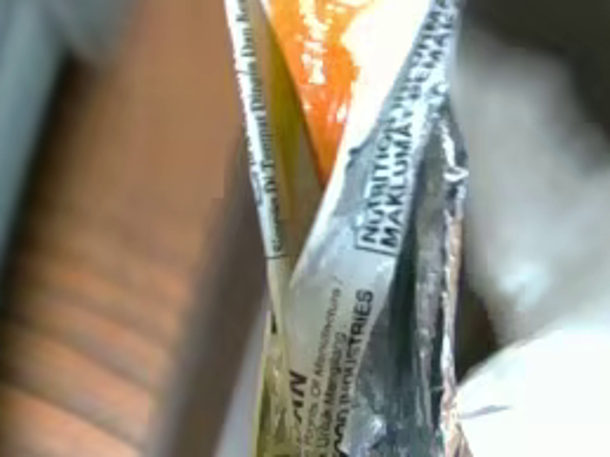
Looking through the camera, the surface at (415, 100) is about 8.9cm away.
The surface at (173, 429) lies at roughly 20.6cm from the camera.
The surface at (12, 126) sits 18.2cm from the camera.
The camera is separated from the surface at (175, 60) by 21.4cm.
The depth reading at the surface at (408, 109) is 8.9cm.
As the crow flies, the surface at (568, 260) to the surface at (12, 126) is 13.2cm.
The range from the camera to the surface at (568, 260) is 16.6cm.
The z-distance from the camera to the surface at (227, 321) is 20.5cm.
